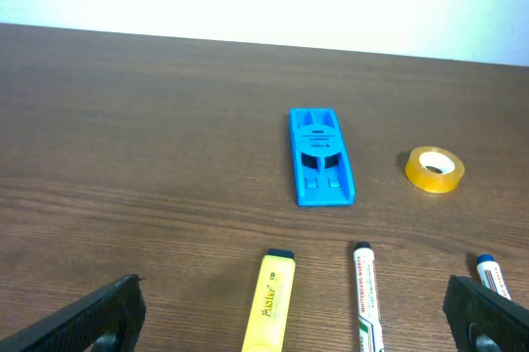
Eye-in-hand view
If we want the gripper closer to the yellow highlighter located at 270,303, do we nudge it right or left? left
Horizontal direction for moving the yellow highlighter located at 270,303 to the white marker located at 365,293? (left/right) right
